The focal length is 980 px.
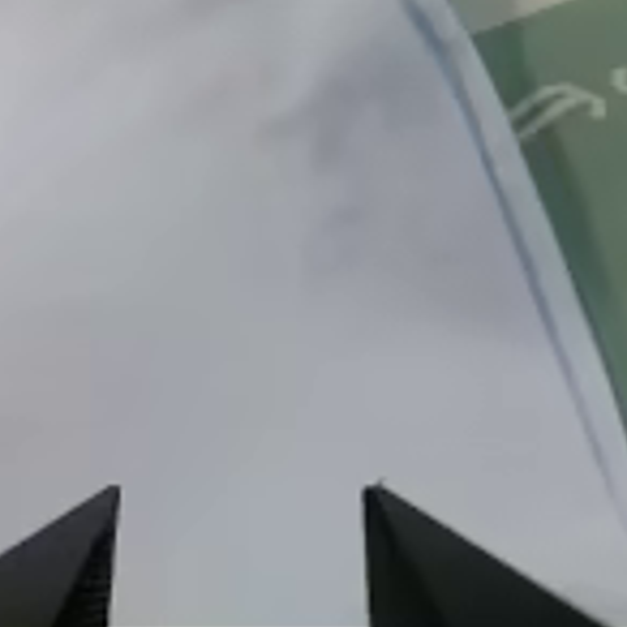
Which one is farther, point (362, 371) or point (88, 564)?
point (362, 371)

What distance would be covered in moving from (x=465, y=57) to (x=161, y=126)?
9.5 centimetres

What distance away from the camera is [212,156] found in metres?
0.266

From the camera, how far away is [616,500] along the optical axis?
0.724 ft

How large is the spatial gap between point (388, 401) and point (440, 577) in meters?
0.099

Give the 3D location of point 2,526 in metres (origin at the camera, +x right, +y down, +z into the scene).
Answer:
(-0.119, 0.082, 0.369)

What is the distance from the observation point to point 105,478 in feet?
1.066

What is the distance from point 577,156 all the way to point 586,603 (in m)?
0.102

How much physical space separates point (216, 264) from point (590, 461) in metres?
0.112

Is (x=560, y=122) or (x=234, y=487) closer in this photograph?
(x=560, y=122)

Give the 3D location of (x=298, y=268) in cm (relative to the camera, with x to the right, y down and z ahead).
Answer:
(-0.4, -1.2, 25.7)

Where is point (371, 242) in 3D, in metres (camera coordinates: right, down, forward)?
(0.014, -0.017, 0.242)

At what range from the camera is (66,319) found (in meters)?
0.318

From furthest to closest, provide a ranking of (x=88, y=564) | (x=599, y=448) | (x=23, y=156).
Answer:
(x=23, y=156)
(x=599, y=448)
(x=88, y=564)

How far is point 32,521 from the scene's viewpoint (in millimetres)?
357

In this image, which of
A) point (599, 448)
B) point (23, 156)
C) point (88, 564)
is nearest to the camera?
point (88, 564)

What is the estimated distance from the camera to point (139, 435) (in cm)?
30.9

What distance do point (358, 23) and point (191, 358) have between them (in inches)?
4.28

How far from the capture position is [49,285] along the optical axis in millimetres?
319

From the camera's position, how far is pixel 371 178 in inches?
9.38

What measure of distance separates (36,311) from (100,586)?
17.0cm

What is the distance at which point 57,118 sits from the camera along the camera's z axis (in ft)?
0.978

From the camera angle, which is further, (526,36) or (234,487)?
(234,487)
